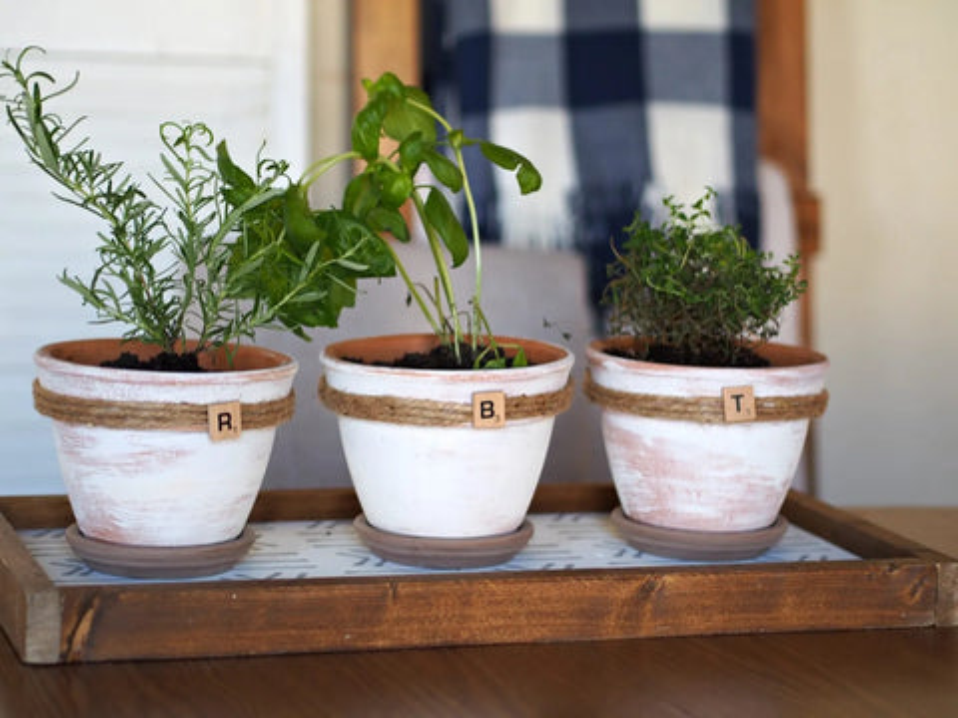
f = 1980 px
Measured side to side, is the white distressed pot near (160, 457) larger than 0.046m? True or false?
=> True.
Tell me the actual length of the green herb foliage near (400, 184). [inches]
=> About 6.7in.
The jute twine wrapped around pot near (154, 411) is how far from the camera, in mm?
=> About 1025mm.
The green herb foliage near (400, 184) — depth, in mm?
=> About 1066mm.
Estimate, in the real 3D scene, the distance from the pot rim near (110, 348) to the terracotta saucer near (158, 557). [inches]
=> About 5.4in.
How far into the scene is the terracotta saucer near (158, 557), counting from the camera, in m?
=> About 1.044m.
